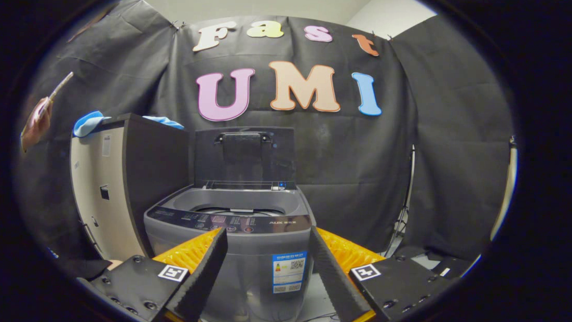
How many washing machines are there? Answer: There is one washing machine.
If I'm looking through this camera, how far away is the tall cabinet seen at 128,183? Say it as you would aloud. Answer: Two hundred sixty millimetres.
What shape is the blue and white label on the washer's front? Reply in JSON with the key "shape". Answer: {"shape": "rectangle"}
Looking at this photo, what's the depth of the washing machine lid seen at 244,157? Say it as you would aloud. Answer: Six hundred twenty-eight millimetres.
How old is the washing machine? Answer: I can't tell the washing machine's age from this photo.
